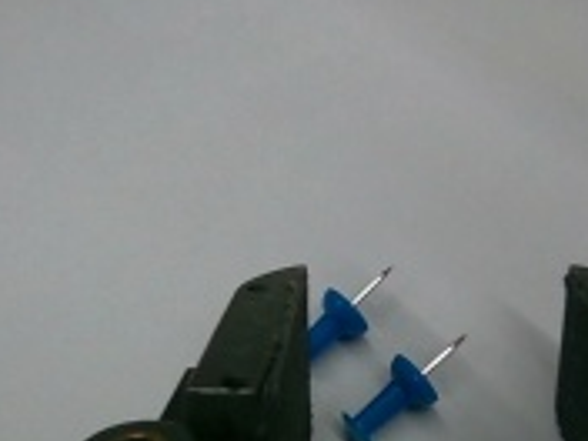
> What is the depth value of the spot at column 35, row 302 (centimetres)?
about 13.1 centimetres
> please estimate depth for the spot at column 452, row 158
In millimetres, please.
about 135 millimetres
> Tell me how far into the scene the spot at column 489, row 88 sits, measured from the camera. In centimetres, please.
about 14.4 centimetres
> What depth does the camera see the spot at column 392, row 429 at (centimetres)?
about 10.6 centimetres
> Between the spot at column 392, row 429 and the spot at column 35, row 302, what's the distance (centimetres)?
about 6.6 centimetres
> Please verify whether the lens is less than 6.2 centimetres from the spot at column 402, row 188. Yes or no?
no
